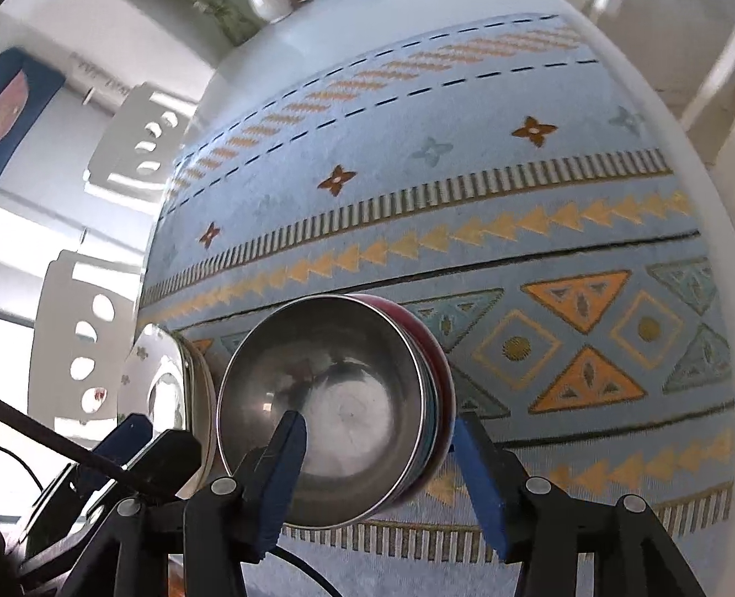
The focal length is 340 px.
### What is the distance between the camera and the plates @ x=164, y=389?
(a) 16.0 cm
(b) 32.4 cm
b

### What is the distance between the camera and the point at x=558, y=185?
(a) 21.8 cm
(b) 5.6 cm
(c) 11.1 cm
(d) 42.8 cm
a

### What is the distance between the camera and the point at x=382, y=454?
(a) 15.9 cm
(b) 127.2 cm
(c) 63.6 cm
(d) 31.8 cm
a

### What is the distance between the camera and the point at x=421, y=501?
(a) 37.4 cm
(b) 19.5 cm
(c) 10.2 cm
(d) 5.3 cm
b

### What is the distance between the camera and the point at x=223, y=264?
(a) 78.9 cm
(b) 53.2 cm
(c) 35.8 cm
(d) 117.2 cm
c

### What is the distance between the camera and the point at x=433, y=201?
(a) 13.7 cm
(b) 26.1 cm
b

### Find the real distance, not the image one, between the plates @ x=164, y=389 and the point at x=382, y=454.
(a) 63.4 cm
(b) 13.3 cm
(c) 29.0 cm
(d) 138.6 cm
c

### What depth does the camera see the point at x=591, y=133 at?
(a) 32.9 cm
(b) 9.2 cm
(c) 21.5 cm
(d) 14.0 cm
c

